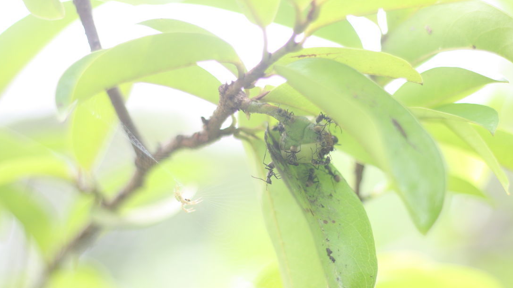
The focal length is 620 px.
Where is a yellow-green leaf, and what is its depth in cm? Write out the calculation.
Position in the image: (378, 130)
Opposite edges: (307, 59), (443, 200)
Size in pixels = sqrt((443 - 307)**2 + (200 - 59)**2) = 196 px
True size ~ 5.3 cm
Depth = focal length * true size / size in pixels = 620 * 5.3 / 196 = 16.8 cm
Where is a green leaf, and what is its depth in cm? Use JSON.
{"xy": [291, 242], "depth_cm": 21.4}
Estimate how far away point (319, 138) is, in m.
0.197
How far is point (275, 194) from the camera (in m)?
0.221
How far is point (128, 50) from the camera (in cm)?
18.5
